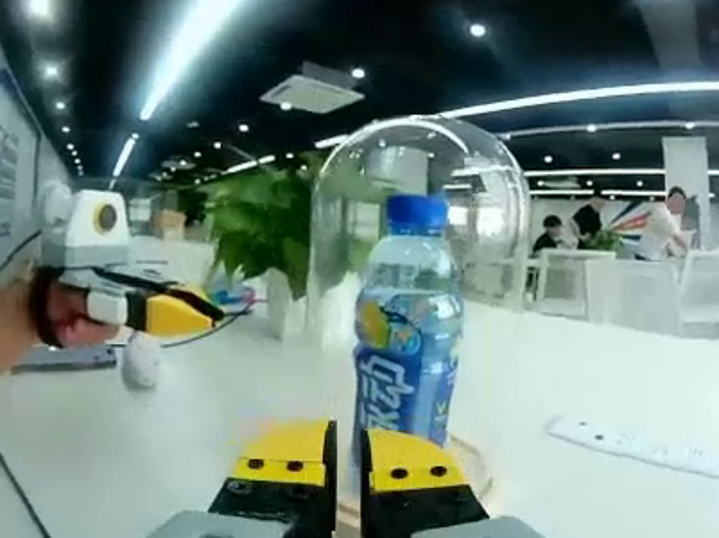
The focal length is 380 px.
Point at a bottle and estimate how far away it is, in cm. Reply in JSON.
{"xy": [409, 309], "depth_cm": 21.2}
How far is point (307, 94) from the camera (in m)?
4.05
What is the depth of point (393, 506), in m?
0.06
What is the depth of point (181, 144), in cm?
512.5
